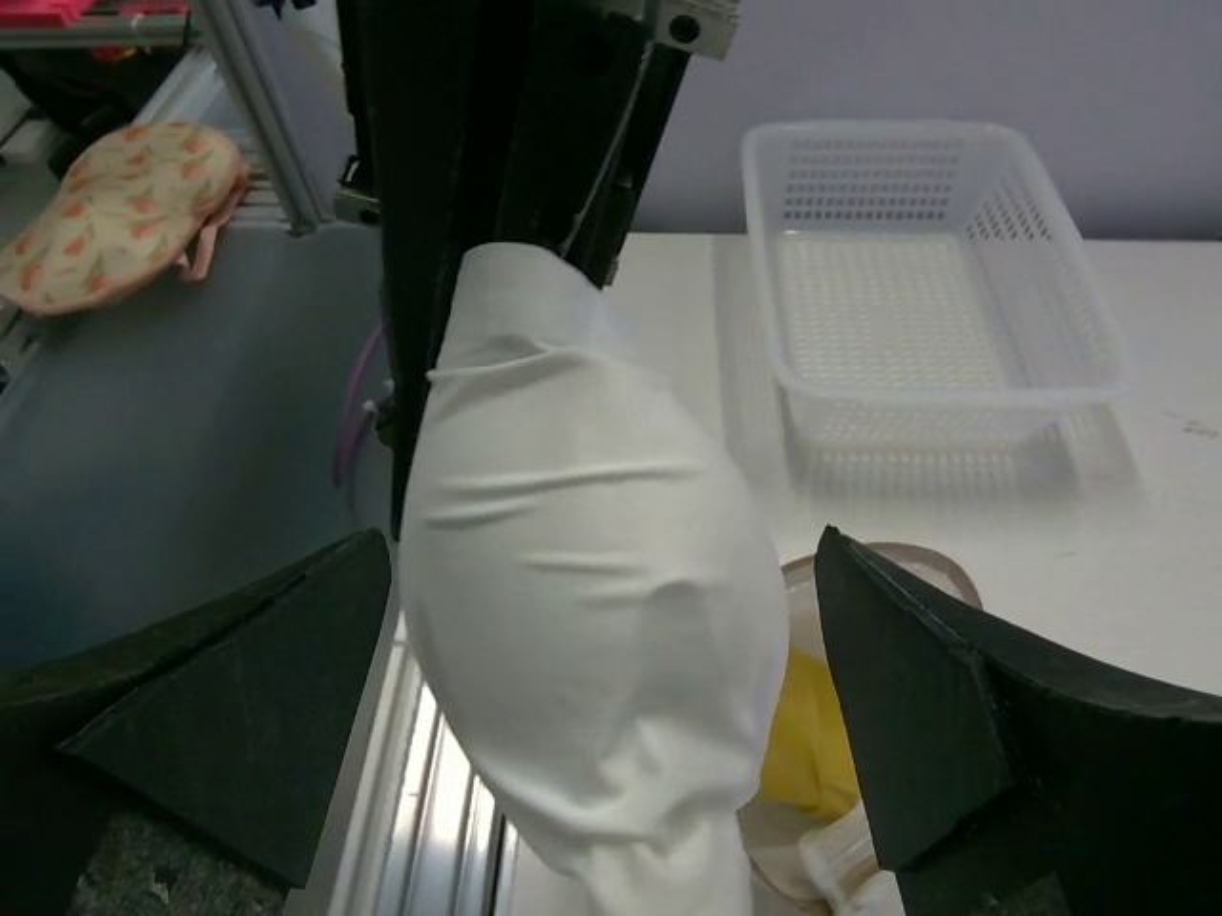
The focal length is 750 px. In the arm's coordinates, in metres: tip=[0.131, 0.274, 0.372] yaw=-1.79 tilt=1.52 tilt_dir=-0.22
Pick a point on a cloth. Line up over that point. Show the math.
Cloth: pixel (596, 590)
Spot straight below the gripper: (599, 547)
Offset right in the picture ≈ 0.000 m
Offset up in the picture ≈ -0.012 m
Picture right, in the arm's axes = (cos(yaw), sin(yaw)) = (cos(-1.79), sin(-1.79)) = (-0.217, -0.976)
Picture up, in the arm's axes = (-sin(yaw), cos(yaw)) = (0.976, -0.217)
Move = offset right × picture right + offset up × picture up = 0.000 × (-0.217, -0.976) + (-0.012) × (0.976, -0.217) = (-0.012, 0.003) m
New position = tip + move = (0.131, 0.274) + (-0.012, 0.003) = (0.119, 0.277) m
Distance to move = √((-0.012)² + 0.003²) = 0.012 m
Lined up before moving (within 0.02 m)? 0.012 < 0.02, so yes
